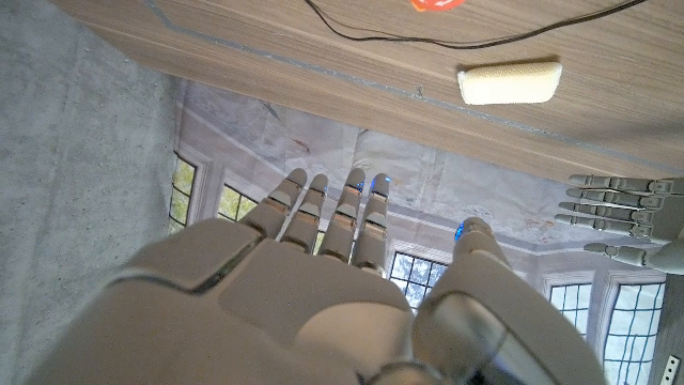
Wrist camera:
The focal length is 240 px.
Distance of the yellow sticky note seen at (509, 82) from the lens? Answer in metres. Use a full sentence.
From where the picture was taken, the yellow sticky note seen at (509, 82) is about 0.298 metres away.

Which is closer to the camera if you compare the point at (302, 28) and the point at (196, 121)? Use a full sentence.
The nearer to the camera, of the point at (302, 28) and the point at (196, 121), is the point at (302, 28).

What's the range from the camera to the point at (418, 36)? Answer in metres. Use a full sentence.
The estimated depth of the point at (418, 36) from the camera is 0.281 metres.

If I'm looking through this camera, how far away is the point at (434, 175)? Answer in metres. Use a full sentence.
Looking through the camera, the point at (434, 175) is about 0.697 metres away.

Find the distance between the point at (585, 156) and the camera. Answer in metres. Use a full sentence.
The distance between the lens and the point at (585, 156) is 0.512 metres.

